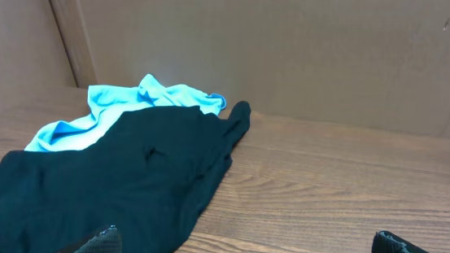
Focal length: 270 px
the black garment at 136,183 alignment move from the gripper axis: left by 13 centimeters, then down by 10 centimeters
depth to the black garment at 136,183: 31 centimeters
